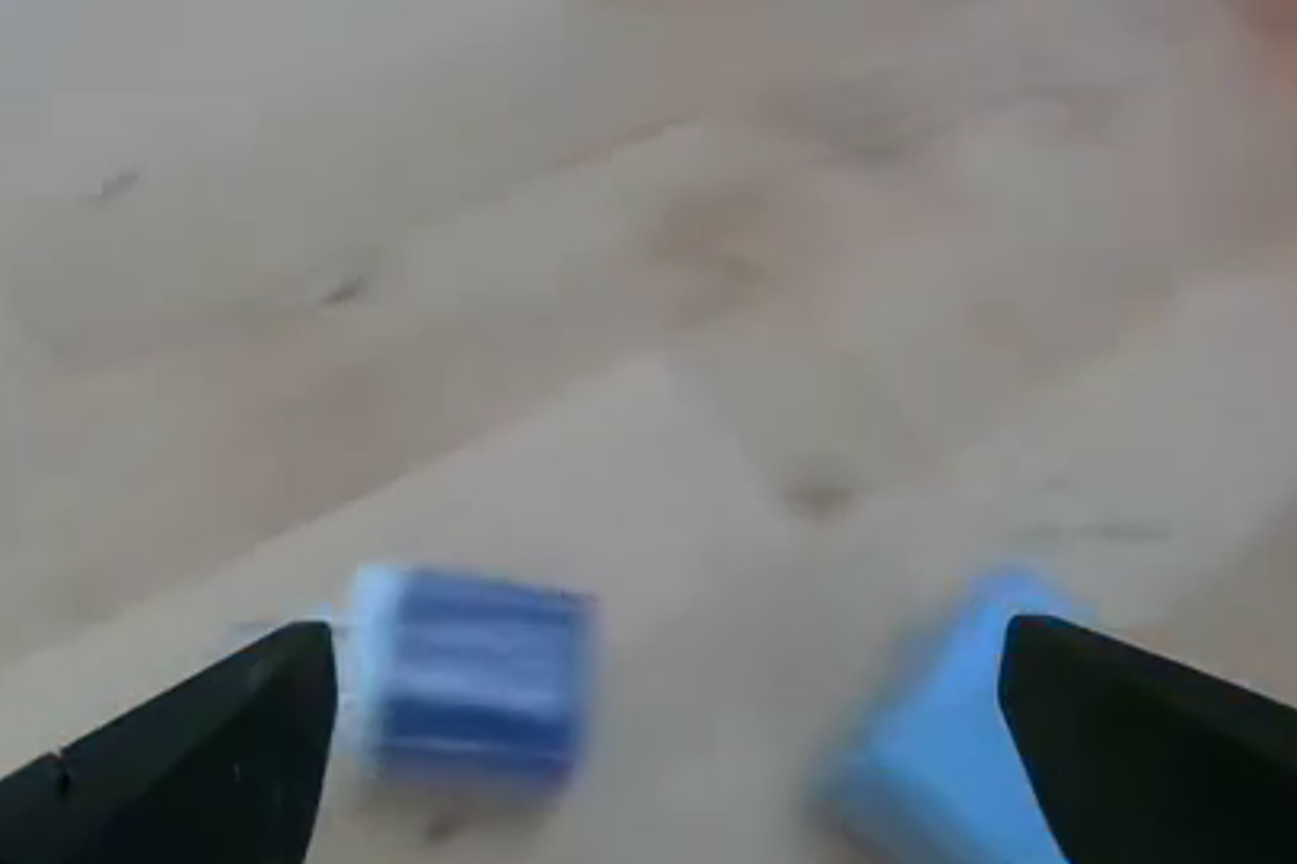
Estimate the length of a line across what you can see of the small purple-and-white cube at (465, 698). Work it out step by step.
Real size ≈ 2.8 cm
Edges: (459, 778), (476, 574)
Size in pixels = √((476 − 459)² + (778 − 574)²) = 205 px
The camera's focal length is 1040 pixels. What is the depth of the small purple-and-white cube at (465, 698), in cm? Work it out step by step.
Depth = focal length × real size / size in pixels = 1040 × 2.8 / 205 = 14.2 cm
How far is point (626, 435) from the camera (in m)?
0.20
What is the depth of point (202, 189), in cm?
20.6
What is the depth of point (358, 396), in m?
0.19
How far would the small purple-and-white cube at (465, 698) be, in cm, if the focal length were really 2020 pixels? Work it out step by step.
Depth = focal length × real size / size in pixels = 2020 × 2.8 / 205 = 27.6 cm
